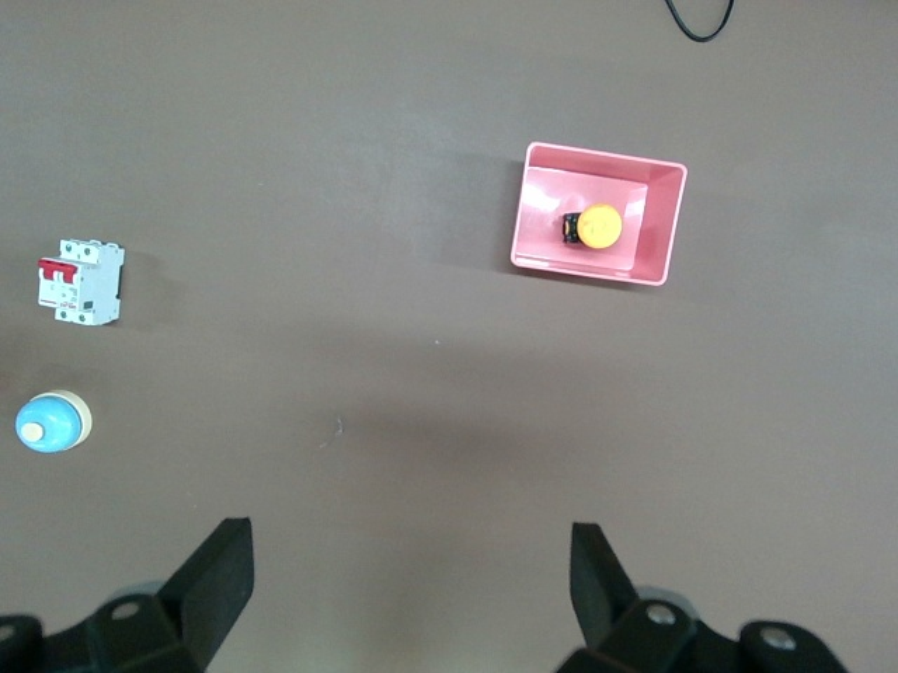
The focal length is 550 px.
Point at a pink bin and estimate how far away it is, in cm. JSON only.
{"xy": [566, 178], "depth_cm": 54.6}
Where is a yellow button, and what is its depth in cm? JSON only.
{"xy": [599, 225], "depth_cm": 45.5}
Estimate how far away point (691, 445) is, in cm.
59.5
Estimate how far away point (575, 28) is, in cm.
52.3
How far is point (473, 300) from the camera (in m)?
0.565
